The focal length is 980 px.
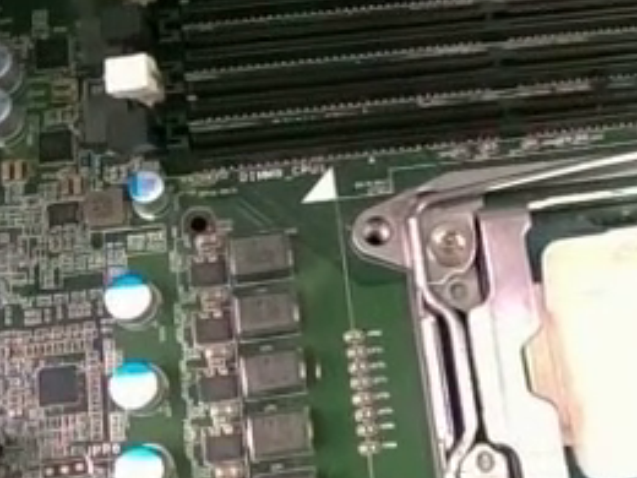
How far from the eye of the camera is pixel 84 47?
189mm

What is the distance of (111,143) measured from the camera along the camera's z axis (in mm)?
167

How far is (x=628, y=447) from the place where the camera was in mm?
164

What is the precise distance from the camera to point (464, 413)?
0.554 ft

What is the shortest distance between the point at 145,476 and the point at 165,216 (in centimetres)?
4.6

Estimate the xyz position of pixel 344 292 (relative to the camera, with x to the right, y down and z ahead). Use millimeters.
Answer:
(5, 10, 179)

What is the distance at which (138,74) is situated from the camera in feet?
0.551

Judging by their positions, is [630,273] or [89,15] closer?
[630,273]

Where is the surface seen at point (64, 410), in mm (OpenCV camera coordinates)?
(-43, 29, 174)

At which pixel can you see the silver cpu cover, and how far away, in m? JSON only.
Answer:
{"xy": [464, 312], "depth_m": 0.174}

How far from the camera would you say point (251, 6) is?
18.7cm

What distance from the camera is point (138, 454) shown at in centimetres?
16.4

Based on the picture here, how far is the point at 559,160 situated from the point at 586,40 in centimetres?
2.6

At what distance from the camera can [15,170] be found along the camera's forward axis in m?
0.182

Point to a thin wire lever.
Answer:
[635,155]

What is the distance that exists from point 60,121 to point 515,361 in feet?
0.312
